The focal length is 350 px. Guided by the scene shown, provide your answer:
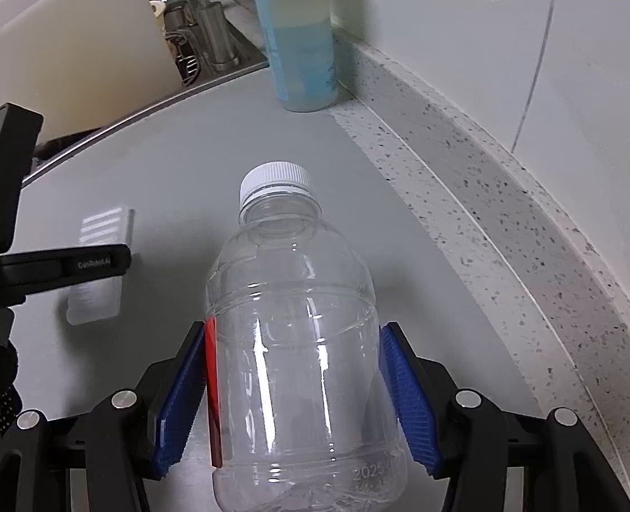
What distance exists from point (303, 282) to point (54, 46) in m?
0.422

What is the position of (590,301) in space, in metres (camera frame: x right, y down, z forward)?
(0.153, 0.026, 0.146)

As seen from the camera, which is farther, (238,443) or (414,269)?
(414,269)

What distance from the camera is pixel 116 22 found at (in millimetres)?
287

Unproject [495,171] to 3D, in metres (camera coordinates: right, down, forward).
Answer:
(0.112, -0.051, 0.190)

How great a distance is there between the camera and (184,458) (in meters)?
0.172

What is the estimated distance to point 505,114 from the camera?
0.564 ft

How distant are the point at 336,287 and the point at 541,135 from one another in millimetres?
147

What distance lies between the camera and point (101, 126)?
1.279ft

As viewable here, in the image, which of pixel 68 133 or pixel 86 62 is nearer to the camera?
pixel 86 62

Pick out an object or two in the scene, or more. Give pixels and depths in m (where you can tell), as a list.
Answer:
- blue-liquid detergent bottle (296, 8): 0.230 m
- speckled counter ledge (492, 224): 0.214 m
- clear empty bottle (293, 371)
- white cap (276, 184): 0.128 m
- steel tap (208, 8): 0.332 m
- white cutting board (67, 48): 0.277 m

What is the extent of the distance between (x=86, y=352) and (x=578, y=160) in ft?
1.104

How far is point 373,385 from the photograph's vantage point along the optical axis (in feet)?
0.307

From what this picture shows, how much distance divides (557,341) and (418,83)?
20.6 centimetres

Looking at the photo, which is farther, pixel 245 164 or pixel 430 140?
pixel 245 164

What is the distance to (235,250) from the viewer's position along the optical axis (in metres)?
0.115

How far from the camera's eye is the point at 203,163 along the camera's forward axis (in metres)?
0.302

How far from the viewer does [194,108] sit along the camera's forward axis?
0.357 m
